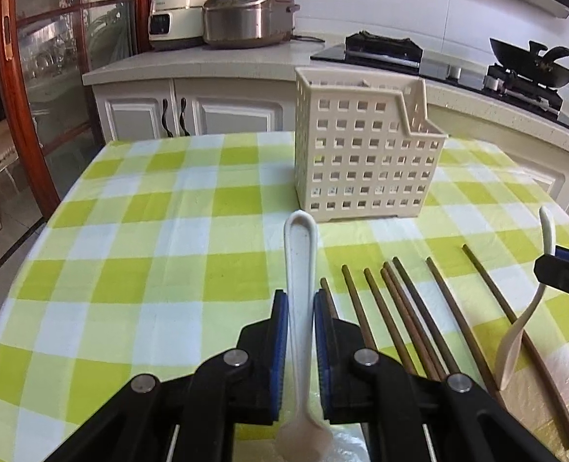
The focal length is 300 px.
Along the camera's viewing axis, the pale kitchen worktop at pixel (205,60) is 25.8 inches out.
The silver rice cooker at pixel (249,18) appears at a camera distance of 28.4 inches.
The camera's distance to the dark brown wooden chopsticks at pixel (406,320) comes out to 8.9 inches.
In camera coordinates, the spot at pixel (493,201) has a depth of 14.4 inches.
The counter at pixel (131,246) has a depth from the camera of 11.4 inches.
Looking at the dark wok at pixel (533,60) and the slim white plastic spoon at pixel (301,295), the one further back is the dark wok.
Measured in 3D, the distance from the silver rice cooker at pixel (249,18) to the counter at pixel (131,246) is 30.2 inches.
Of the spot at pixel (72,376) and the spot at pixel (59,235), the one farther from the camera is the spot at pixel (59,235).
